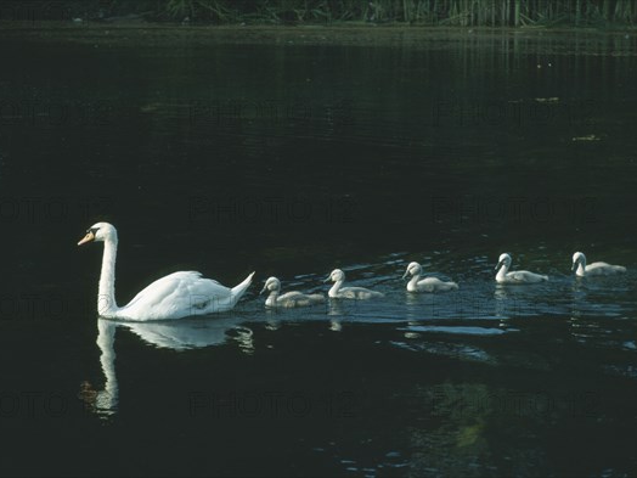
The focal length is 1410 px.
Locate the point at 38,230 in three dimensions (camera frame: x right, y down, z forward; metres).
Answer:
(-3.88, -0.12, 19.47)

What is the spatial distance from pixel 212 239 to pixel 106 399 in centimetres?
688

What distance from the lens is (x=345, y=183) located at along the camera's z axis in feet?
77.1

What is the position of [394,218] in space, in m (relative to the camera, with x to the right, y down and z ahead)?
(1.10, -0.30, 20.41)

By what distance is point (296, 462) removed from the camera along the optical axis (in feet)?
36.0

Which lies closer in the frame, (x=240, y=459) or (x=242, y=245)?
(x=240, y=459)

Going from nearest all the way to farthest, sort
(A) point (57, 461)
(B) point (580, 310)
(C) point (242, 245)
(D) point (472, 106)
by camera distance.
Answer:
(A) point (57, 461), (B) point (580, 310), (C) point (242, 245), (D) point (472, 106)

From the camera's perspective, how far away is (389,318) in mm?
15052

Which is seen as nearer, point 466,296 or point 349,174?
point 466,296

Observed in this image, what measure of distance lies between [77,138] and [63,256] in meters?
10.6

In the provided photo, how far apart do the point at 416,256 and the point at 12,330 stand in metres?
5.60

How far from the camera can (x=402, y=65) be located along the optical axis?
41.9 metres

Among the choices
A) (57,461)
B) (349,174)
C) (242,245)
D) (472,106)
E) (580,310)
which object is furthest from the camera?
(472,106)

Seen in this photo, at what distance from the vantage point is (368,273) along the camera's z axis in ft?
55.6

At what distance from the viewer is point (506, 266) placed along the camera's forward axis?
16.3m

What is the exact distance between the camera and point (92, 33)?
5369cm

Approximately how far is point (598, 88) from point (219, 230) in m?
19.9

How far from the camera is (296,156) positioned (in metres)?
26.2

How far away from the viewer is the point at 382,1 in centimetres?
5664

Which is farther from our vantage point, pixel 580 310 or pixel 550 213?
pixel 550 213

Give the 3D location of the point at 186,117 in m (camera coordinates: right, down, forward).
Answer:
(-2.94, -2.71, 31.36)

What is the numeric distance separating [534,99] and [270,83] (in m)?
7.07

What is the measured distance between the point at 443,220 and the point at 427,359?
6765mm
